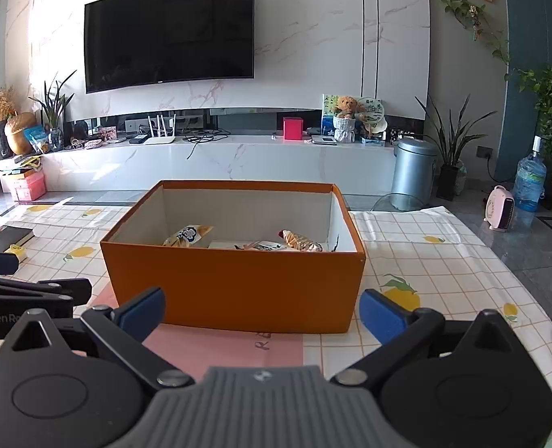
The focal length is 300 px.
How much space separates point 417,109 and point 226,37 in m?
1.34

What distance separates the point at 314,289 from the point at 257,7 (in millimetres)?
1877

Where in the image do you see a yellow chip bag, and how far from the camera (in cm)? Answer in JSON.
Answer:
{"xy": [187, 235], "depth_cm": 43.4}

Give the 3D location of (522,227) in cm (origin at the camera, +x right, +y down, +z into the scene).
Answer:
(161.8, 3.1, 149.9)

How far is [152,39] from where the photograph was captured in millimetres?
1528

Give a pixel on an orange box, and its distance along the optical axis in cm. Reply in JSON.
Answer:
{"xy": [236, 286], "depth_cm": 31.2}

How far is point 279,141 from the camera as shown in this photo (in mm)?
1794

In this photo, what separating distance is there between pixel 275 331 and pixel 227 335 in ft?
0.19

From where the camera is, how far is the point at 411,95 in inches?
69.82

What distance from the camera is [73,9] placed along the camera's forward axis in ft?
4.63

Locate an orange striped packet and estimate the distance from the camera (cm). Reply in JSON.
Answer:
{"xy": [302, 241], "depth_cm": 43.2}

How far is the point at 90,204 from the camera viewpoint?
5.362 feet

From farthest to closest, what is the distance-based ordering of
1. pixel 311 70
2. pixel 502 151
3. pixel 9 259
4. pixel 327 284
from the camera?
pixel 502 151 → pixel 311 70 → pixel 327 284 → pixel 9 259

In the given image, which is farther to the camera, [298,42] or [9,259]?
[298,42]

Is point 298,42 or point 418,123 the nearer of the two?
point 298,42

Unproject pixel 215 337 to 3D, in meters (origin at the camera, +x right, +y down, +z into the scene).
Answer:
(-0.070, 0.133, 0.332)

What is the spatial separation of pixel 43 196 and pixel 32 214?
1599mm

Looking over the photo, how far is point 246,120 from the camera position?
1.92m

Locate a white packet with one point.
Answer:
(260, 246)

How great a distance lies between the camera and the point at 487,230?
1.46m

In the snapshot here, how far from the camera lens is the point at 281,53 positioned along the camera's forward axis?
168.0 cm
